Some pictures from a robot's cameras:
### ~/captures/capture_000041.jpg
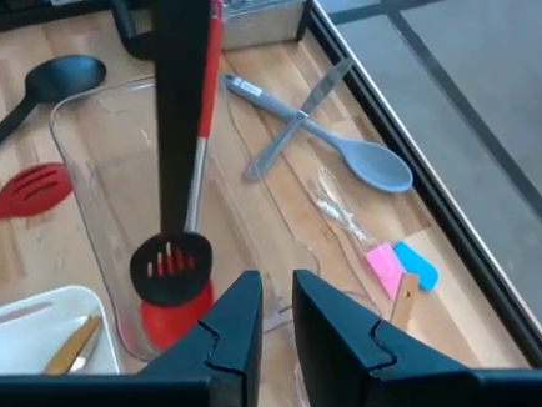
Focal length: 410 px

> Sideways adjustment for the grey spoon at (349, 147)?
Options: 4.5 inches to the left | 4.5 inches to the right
4.5 inches to the right
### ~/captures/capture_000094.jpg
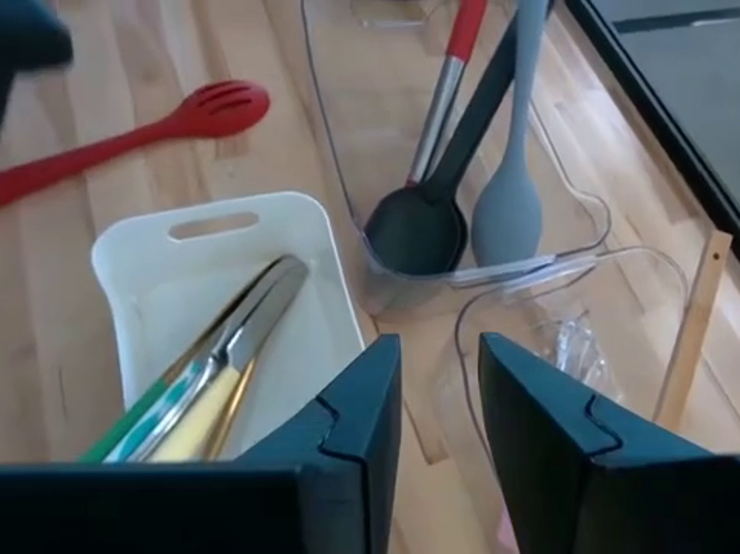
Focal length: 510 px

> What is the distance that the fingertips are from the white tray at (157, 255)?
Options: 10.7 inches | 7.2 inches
10.7 inches
